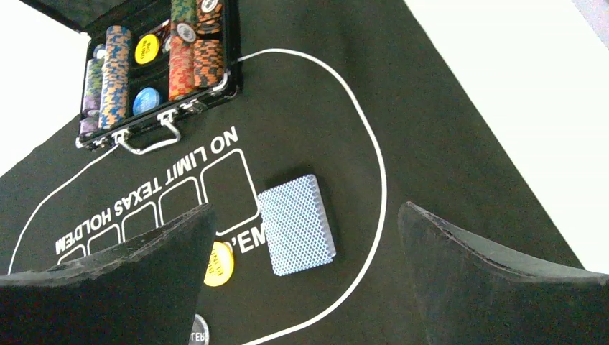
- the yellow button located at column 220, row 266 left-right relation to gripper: left
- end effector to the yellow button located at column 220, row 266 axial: 6.3 centimeters
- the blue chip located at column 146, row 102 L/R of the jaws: left
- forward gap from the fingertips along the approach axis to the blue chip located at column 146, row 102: 29.1 centimeters
